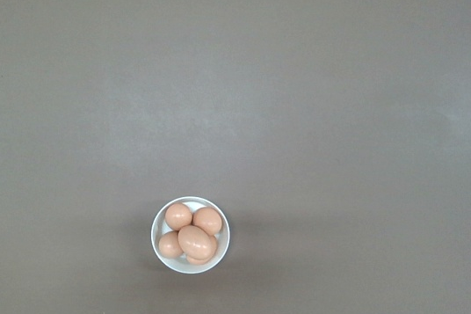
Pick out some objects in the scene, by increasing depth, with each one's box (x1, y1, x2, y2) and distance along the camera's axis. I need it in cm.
brown egg: [165, 203, 192, 230]; 50.8 cm
brown egg: [178, 225, 214, 260]; 50.9 cm
brown egg: [192, 207, 222, 236]; 51.0 cm
brown egg: [158, 231, 183, 259]; 51.4 cm
white bowl: [151, 196, 230, 274]; 53.8 cm

